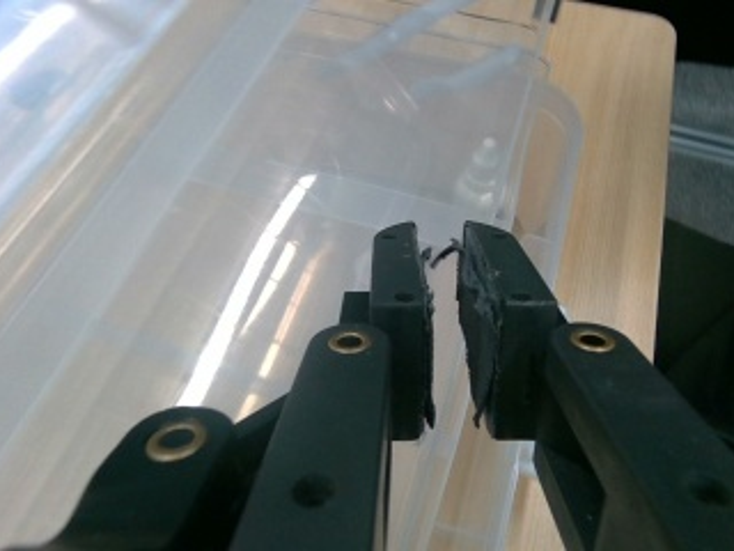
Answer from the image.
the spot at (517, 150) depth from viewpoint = 36 cm
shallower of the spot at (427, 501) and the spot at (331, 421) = the spot at (331, 421)
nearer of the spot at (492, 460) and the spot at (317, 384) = the spot at (317, 384)
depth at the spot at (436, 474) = 26 cm
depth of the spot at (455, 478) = 26 cm
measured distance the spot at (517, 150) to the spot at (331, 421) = 34 cm
